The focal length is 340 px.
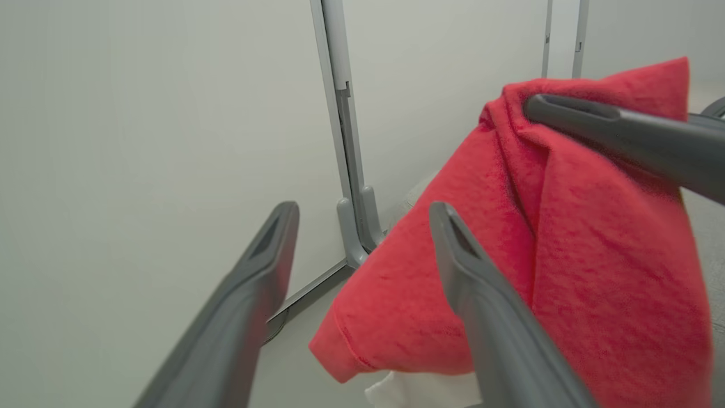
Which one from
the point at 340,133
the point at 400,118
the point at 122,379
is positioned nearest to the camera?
the point at 122,379

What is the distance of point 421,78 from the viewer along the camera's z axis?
89.7cm

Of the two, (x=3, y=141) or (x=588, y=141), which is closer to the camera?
(x=588, y=141)

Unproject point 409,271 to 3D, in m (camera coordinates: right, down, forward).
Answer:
(0.018, 0.026, 0.130)

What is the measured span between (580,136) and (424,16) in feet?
2.811

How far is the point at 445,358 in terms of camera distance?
12.0 cm

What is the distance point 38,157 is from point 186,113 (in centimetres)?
19.4

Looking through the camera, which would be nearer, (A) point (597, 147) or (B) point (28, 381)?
(A) point (597, 147)

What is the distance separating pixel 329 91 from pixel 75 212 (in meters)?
0.477

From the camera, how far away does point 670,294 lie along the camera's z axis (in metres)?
0.095

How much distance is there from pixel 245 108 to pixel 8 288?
1.355 feet

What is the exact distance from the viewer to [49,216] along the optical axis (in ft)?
1.503

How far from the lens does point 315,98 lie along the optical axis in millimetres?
697

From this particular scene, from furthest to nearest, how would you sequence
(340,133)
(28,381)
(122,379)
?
(340,133) > (122,379) > (28,381)

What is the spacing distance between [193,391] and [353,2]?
0.777 metres

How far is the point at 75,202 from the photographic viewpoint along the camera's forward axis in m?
0.474

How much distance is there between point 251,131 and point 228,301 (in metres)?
0.597

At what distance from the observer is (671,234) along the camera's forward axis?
99mm

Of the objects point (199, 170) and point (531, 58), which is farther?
point (531, 58)

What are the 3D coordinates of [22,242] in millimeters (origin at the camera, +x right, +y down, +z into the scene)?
(-445, 51, 445)

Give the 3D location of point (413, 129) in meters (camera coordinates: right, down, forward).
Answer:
(0.142, -0.209, 0.937)

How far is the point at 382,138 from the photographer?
2.828 ft

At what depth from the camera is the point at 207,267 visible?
63.5cm
